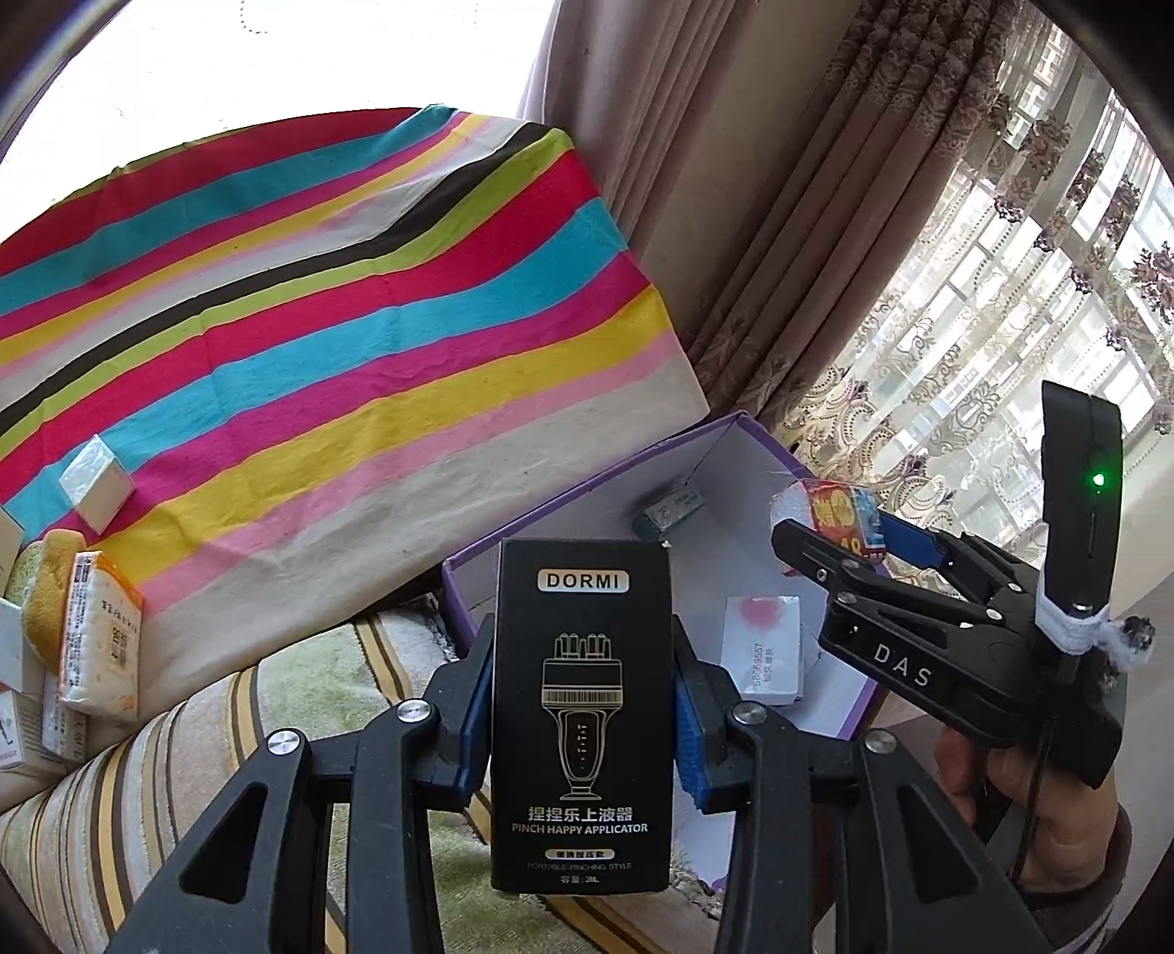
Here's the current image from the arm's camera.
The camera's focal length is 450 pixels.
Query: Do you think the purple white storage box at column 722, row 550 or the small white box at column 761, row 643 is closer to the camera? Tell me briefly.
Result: Looks like the small white box.
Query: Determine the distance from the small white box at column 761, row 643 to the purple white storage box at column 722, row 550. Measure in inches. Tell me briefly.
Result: Looks like 4.7 inches.
